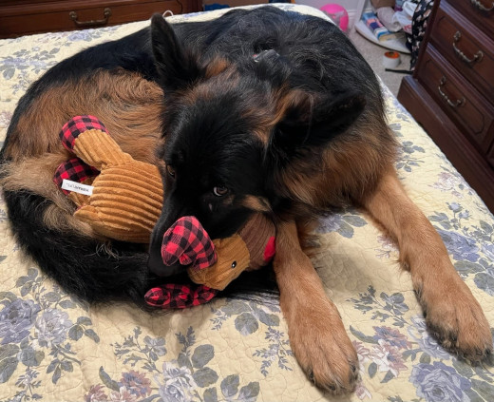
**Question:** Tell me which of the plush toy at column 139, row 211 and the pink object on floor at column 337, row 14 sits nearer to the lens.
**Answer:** plush toy

